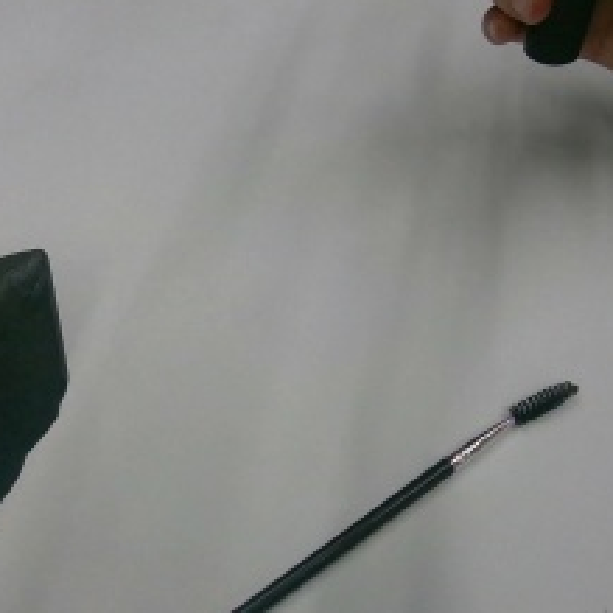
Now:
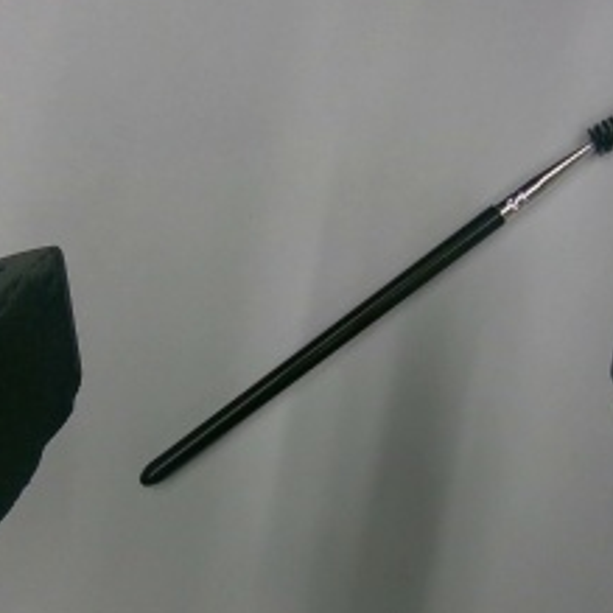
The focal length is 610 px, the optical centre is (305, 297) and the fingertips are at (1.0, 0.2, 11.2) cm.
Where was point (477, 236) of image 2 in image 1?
[435, 479]
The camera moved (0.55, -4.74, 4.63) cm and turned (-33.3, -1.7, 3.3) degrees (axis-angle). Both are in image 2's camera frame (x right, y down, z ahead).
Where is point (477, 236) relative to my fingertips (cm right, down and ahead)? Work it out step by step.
Match in image 1: (435, 479)
Lens distortion: small
Corrected for the turn = (435, 479) rotated by (33.3, 1.7, -3.3) degrees = (455, 106)
Disparity in y = 106 − 236 = -130 px
Pixels from centre = 106 − 297 = -191 px
Depth = (focal length × move down − pixels from centre × move ahead) ÷ disparity = (610 × (-4.74) − (-191) × 4.63) ÷ (-130) = (-2891.4 − (-884.33)) ÷ (-130) = -2007.07 ÷ (-130) = 15.4 cm
Right of the camera = (x − centre x) × depth ÷ focal length = (477 − 305) × 15.4 ÷ 610 = 4.3 cm
Down from the camera = (y − centre y) × depth ÷ focal length = (236 − 297) × 15.4 ÷ 610 = -1.5 cm
Offset = (right, down, depth) − fingertips = (4.3, -1.5, 15.4) − (1.0, 0.2, 11.2) = (3.3, -1.7, 4.2) cm
Between the fingers? no
